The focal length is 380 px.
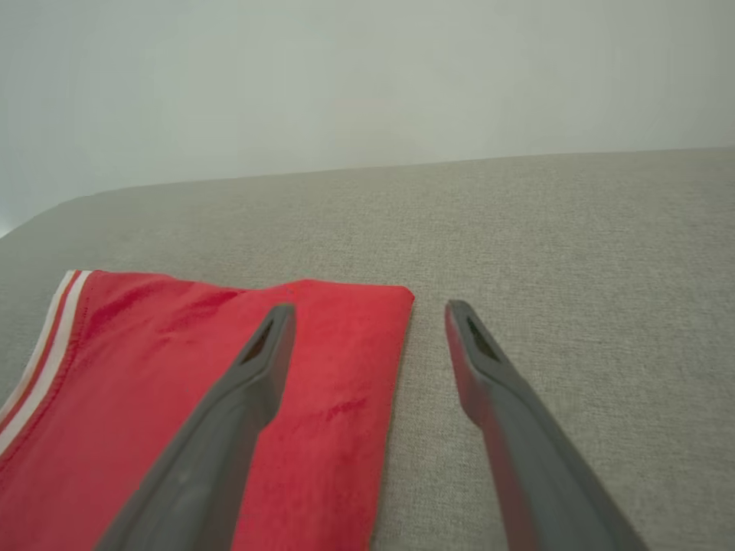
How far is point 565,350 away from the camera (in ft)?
0.593

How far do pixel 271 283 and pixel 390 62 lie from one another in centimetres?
40.6

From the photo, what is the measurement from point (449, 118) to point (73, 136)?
0.758 metres

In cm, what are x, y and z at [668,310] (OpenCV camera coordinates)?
(15.7, 1.8, 18.7)

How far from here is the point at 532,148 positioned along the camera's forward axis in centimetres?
53.4

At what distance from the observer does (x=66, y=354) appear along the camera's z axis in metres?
0.222

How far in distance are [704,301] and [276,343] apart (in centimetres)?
22.1

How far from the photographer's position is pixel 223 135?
66.6cm

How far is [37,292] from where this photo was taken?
331 millimetres

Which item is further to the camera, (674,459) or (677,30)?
(677,30)

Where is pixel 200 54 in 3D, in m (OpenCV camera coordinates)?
(-0.259, -0.343, 0.583)

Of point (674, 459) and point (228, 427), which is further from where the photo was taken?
point (674, 459)

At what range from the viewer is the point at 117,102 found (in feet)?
2.248

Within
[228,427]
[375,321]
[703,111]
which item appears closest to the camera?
[228,427]

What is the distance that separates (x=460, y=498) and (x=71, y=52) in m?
0.879

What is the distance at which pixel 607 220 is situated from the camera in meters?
0.253

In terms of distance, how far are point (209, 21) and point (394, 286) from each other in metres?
0.559

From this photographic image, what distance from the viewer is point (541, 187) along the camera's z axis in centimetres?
30.6

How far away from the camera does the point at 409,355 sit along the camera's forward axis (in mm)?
197

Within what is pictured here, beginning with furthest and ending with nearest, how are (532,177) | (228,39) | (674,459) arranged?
(228,39), (532,177), (674,459)

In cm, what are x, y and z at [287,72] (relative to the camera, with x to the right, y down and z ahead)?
(-12.0, -30.6, 56.5)

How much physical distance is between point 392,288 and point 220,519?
164mm
